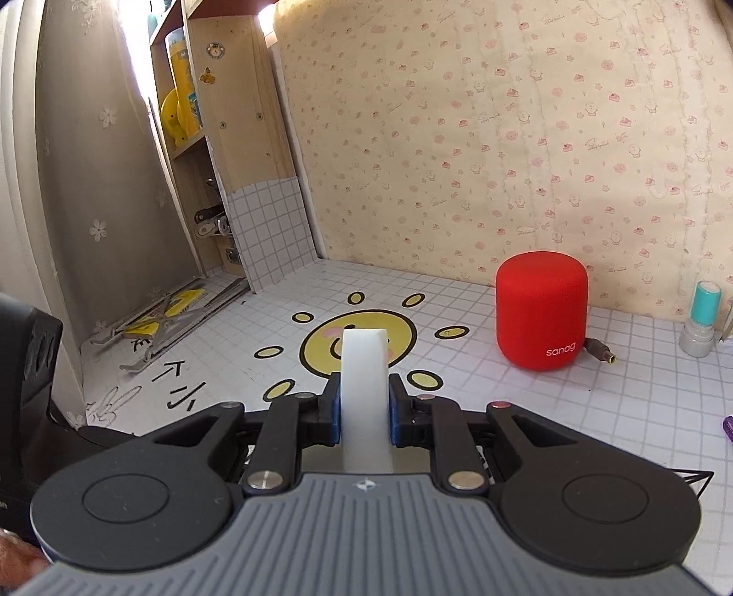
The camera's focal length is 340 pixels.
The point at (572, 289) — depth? 8.6 inches
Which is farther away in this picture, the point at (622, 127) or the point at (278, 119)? the point at (278, 119)
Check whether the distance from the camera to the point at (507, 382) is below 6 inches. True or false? false
